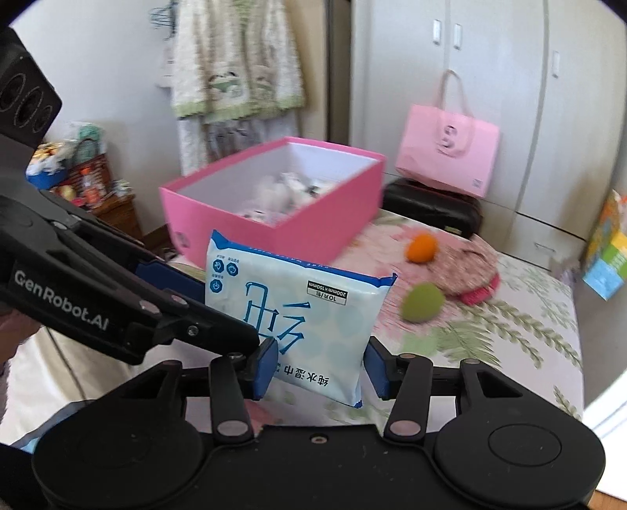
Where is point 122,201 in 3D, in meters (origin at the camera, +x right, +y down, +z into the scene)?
(-0.804, -0.315, 0.979)

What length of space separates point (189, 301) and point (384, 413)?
0.646ft

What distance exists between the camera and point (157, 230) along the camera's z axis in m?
1.52

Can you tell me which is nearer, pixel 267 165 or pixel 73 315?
pixel 73 315

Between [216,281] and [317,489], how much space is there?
14.2cm

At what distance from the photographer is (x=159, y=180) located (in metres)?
1.43

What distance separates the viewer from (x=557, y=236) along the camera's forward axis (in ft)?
2.75

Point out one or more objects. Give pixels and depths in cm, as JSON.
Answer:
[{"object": "cardigan", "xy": [235, 58], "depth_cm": 81.3}]

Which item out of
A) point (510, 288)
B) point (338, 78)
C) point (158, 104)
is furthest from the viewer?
point (158, 104)

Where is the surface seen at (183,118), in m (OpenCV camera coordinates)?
(-0.482, -0.572, 0.857)

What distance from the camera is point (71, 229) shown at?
10.8 centimetres

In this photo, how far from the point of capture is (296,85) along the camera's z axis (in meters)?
1.01

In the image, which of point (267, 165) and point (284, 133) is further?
point (284, 133)

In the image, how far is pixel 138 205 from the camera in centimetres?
136.8

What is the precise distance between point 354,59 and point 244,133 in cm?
73.8

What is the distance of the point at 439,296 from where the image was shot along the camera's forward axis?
304 millimetres

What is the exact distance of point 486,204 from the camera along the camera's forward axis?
944 mm

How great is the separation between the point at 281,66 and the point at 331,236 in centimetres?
101.5
